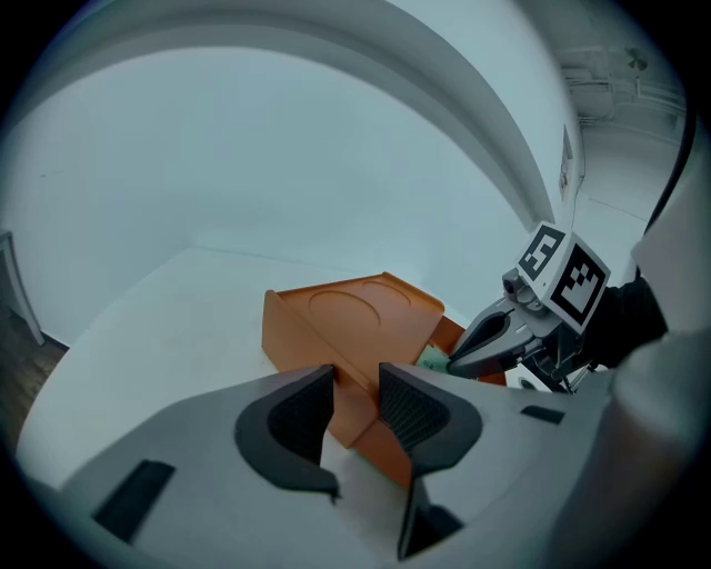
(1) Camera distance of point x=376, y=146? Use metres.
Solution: 0.400 metres
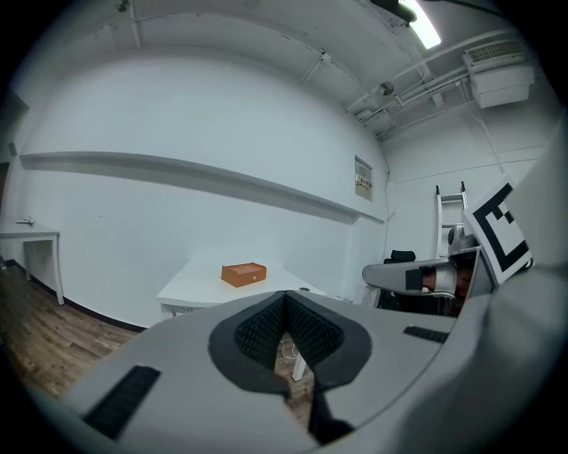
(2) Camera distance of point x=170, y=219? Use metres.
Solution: 0.876 metres
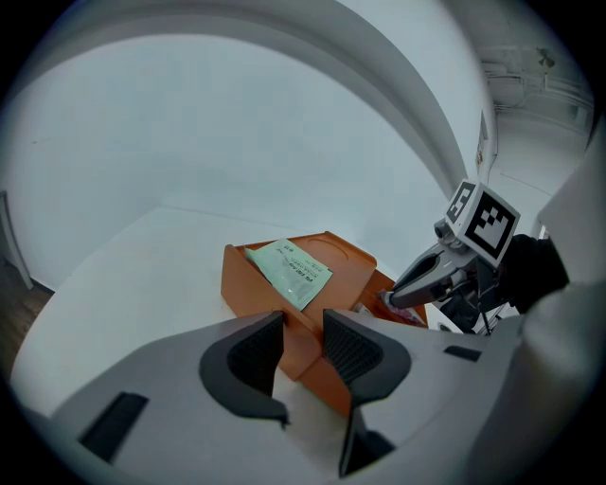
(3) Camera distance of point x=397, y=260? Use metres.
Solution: 0.973 metres
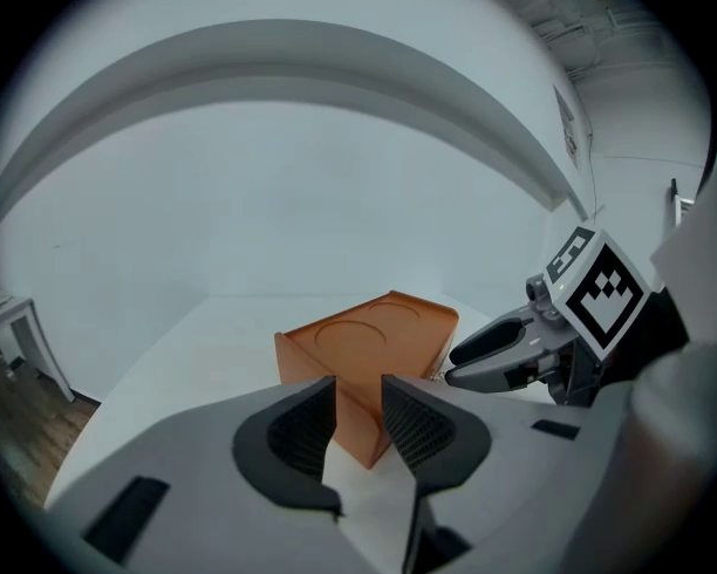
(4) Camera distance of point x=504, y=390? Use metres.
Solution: 0.113 metres
